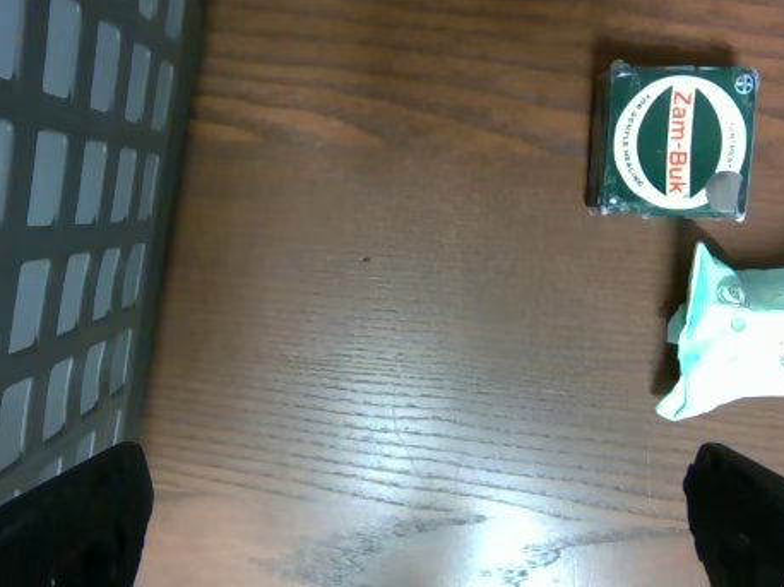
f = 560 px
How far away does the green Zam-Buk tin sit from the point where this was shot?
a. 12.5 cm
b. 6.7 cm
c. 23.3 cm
c
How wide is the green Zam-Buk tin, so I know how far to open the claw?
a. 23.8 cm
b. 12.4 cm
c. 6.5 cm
c
